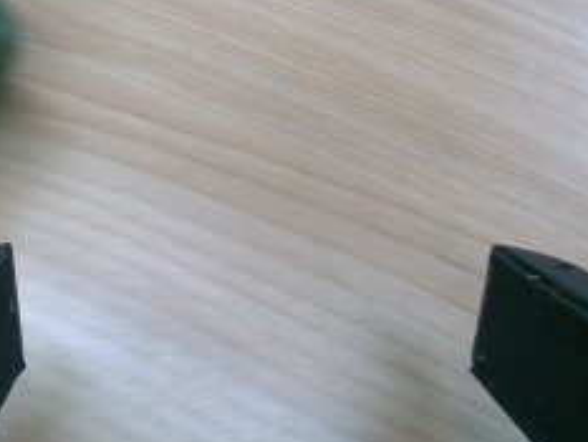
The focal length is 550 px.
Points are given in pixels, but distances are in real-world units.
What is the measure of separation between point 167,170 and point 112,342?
0.04m

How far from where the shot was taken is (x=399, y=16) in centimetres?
17.1

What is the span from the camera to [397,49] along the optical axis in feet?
0.54

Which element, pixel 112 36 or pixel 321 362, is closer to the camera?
pixel 321 362

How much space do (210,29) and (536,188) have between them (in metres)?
0.10

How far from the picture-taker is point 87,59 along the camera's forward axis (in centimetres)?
14.4

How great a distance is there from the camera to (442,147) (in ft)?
0.49

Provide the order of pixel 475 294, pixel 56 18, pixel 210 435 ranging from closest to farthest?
1. pixel 210 435
2. pixel 475 294
3. pixel 56 18

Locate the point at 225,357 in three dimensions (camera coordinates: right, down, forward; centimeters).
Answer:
(-1.4, 2.8, 11.1)

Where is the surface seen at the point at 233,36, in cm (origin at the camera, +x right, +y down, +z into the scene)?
(-1.8, -5.2, 15.6)

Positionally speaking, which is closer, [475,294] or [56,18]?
[475,294]

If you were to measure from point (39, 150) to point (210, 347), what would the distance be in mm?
65

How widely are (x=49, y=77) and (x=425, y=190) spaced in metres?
0.10

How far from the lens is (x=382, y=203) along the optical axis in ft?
0.45

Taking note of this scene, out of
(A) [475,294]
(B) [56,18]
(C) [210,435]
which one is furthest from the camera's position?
(B) [56,18]

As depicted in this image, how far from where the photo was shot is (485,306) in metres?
0.09

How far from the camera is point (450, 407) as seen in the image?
115 millimetres

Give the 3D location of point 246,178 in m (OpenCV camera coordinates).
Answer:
(-0.012, -0.010, 0.134)

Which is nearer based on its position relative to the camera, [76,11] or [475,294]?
[475,294]

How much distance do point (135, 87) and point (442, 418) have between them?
10.7cm

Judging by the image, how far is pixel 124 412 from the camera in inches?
3.99

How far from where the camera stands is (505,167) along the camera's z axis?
0.15m

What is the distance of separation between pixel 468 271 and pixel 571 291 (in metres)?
0.05
